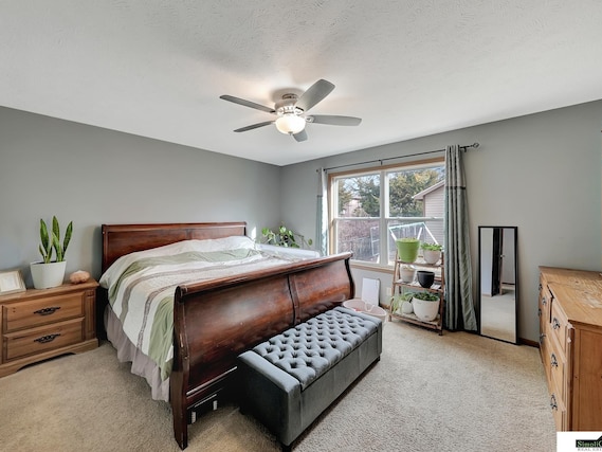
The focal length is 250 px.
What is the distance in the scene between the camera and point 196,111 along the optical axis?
2.58 m

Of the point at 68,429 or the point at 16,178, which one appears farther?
the point at 16,178

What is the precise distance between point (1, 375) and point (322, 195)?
420cm

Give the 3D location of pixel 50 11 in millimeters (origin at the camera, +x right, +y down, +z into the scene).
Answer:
(-1322, -1131, 1301)

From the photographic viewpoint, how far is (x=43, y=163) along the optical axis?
105 inches

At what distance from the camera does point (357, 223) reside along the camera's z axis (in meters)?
4.37

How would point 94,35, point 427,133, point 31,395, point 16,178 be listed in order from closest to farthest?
point 94,35
point 31,395
point 16,178
point 427,133

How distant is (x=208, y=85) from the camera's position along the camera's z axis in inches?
81.2

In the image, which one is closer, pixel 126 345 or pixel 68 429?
pixel 68 429

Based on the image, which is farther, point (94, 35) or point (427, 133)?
point (427, 133)

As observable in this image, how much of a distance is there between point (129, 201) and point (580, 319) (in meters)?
4.24

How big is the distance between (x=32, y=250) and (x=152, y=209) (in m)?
1.26

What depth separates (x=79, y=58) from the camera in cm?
171

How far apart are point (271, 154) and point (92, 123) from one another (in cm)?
239

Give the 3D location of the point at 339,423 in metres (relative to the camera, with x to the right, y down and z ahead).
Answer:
(0.25, 1.34, 1.72)

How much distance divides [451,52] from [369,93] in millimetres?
674

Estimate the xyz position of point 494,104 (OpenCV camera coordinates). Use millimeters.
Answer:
(1875, -1186, 2500)

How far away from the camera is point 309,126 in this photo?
3087mm

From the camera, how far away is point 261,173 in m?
4.93

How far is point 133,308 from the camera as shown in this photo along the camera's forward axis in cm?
214

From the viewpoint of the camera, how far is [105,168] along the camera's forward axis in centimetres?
306

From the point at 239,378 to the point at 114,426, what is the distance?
2.88ft

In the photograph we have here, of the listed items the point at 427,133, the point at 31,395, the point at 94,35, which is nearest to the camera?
the point at 94,35
